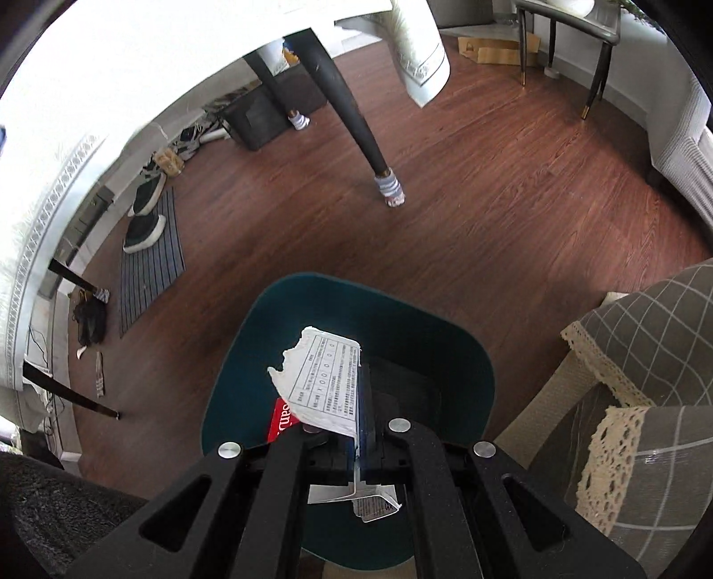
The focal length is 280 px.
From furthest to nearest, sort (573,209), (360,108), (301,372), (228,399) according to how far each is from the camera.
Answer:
(360,108), (573,209), (228,399), (301,372)

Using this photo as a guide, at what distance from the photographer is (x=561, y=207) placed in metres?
0.496

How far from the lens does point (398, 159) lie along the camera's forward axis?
25.79 inches

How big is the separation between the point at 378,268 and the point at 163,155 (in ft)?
3.773

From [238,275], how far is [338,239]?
0.879 ft

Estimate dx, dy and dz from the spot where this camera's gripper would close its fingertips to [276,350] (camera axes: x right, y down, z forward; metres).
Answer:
(-0.087, 0.018, 0.156)

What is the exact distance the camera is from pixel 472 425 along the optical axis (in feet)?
0.602

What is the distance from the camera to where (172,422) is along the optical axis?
0.545 metres

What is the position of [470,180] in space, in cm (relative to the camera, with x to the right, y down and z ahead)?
(27.9, -29.3, 57.9)

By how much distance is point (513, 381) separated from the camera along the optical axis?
411 mm

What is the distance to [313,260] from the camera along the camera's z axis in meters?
0.598

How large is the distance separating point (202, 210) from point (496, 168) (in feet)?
2.962

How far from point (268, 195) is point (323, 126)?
334 mm

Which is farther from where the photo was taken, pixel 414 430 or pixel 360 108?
pixel 360 108

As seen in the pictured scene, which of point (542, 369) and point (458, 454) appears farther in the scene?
point (542, 369)

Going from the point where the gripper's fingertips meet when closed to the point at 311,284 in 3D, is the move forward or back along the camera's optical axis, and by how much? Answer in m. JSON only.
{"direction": "forward", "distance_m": 0.122}

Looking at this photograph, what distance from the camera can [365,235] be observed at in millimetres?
588

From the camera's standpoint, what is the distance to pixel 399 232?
571 millimetres

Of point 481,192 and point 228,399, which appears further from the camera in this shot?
point 481,192

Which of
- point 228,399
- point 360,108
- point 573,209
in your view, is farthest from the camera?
point 360,108

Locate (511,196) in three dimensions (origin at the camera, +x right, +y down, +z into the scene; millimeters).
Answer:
(369, -246, 538)

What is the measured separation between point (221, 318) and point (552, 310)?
2.386 ft

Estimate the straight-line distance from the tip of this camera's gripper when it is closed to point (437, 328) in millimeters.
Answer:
108

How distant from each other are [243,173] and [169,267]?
40.0 cm

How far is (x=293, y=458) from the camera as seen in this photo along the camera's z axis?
66 millimetres

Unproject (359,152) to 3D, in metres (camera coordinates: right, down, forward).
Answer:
(0.011, -0.421, 0.699)

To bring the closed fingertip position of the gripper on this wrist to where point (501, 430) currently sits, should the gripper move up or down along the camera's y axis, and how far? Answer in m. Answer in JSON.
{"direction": "down", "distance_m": 0.186}
